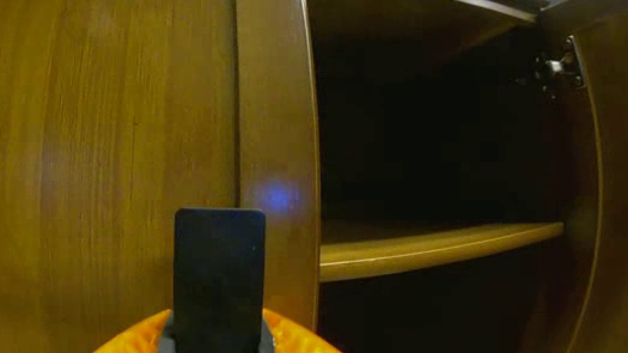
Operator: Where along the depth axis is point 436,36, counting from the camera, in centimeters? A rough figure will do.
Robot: 39
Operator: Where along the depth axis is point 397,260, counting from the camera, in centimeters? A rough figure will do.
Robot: 23
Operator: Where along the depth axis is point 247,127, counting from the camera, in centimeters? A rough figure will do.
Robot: 17
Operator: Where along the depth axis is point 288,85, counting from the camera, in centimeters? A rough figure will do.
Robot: 18
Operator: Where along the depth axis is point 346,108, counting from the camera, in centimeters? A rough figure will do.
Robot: 62
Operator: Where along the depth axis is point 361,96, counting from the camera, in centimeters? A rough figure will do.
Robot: 62
